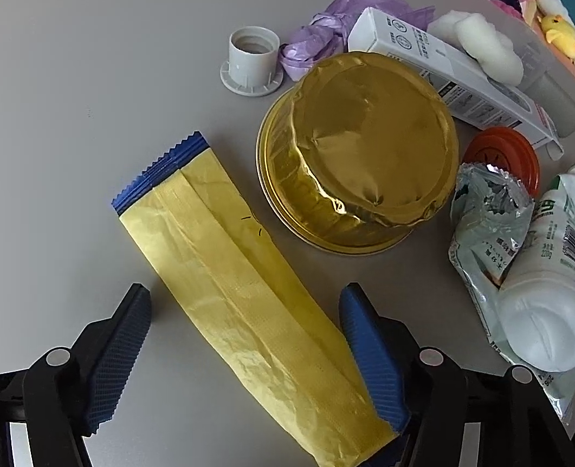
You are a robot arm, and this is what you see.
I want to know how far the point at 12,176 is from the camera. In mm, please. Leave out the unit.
121
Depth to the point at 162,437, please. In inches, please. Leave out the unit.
3.9
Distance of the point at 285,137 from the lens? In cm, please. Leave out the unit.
10.7
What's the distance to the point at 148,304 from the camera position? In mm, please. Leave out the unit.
108
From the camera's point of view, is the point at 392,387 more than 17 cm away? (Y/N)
N
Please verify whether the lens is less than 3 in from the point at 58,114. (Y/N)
N
